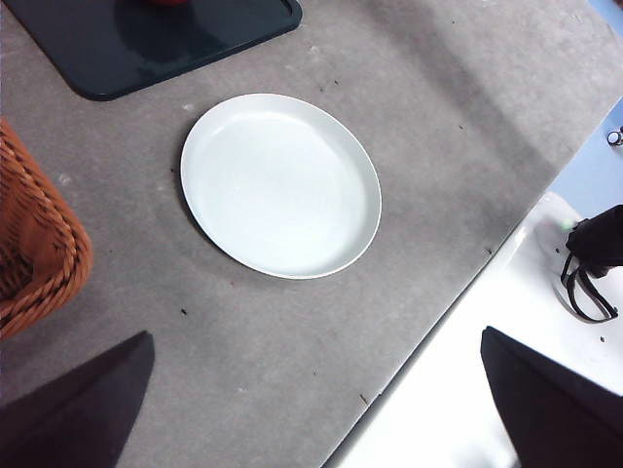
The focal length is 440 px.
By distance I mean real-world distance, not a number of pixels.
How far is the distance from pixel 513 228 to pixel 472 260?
81 millimetres

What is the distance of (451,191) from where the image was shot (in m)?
0.49

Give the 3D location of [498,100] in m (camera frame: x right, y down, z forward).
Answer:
(0.241, -0.179, 0.595)

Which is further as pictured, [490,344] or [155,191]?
[155,191]

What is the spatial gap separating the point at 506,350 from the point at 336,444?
27.0 centimetres

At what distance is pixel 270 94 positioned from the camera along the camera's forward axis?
0.43 m

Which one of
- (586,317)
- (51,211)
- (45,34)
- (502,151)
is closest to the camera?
(51,211)

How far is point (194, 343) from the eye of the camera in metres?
0.33

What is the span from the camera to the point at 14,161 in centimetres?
27.2

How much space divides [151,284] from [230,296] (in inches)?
2.36

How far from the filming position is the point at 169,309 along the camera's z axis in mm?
333

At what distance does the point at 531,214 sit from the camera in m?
0.53

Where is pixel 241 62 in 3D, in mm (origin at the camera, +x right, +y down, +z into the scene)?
(-79, -176, 456)

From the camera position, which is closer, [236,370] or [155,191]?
[236,370]

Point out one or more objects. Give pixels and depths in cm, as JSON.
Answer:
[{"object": "white plate", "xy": [280, 186], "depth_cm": 41.0}]

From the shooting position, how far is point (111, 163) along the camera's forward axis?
1.186ft

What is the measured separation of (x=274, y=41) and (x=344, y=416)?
386 mm

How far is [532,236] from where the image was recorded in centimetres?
51.6
